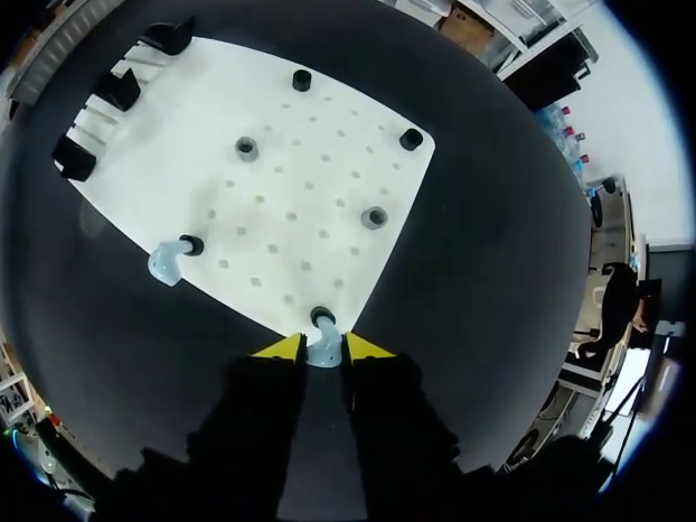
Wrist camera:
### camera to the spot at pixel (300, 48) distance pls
around 0.124m

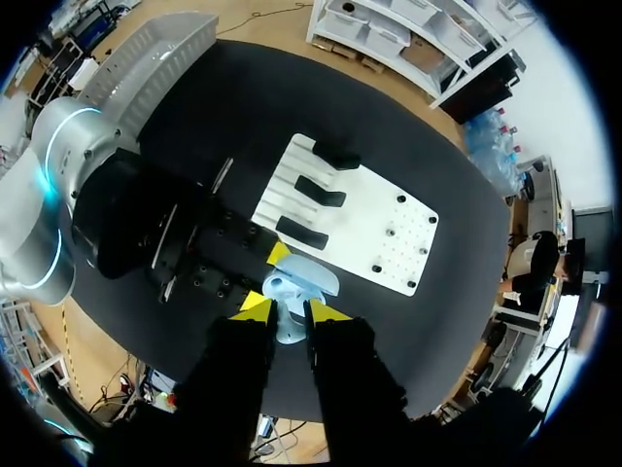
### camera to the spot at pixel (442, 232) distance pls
around 0.327m

